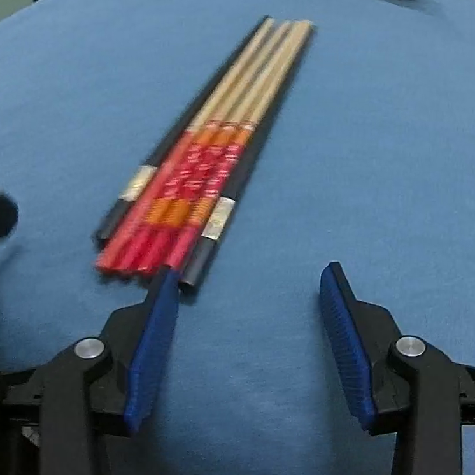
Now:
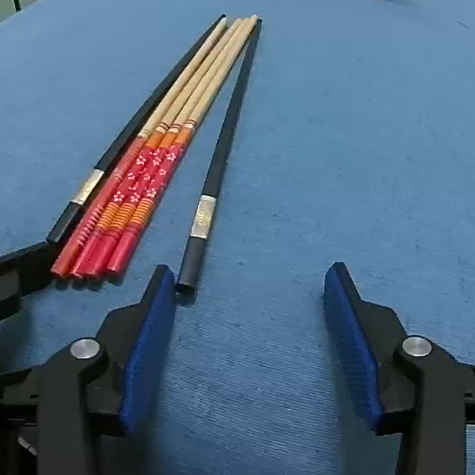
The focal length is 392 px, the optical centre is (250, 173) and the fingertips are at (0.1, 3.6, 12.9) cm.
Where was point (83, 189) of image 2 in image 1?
[131, 185]
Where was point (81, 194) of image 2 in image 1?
[129, 190]
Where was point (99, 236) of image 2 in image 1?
[147, 234]
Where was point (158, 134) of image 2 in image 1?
[208, 132]
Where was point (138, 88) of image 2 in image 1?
[182, 83]
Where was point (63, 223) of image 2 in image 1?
[112, 220]
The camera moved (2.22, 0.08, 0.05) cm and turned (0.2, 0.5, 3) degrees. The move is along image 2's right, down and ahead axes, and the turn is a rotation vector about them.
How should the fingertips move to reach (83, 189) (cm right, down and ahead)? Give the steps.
Same point in image 1: (131, 185)
Lens distortion: too large to triangulate
Depth ≈ 15.9 cm
Right of the camera ≈ -7.3 cm
Down from the camera ≈ 0.7 cm
From the fingertips = (right, down, depth) − fingertips = (-7.3, 0.7, 15.9) − (0.1, 3.6, 12.9) = (-7.4, -2.9, 3.0) cm
If I closed now, would that point be between the fingertips? no
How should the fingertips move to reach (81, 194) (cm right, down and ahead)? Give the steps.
Same point in image 1: (129, 190)
Lens distortion: too large to triangulate
Depth ≈ 15.7 cm
Right of the camera ≈ -7.3 cm
Down from the camera ≈ 0.9 cm
From the fingertips = (right, down, depth) − fingertips = (-7.3, 0.9, 15.7) − (0.1, 3.6, 12.9) = (-7.4, -2.7, 2.8) cm
If I closed now, would that point be between the fingertips? no
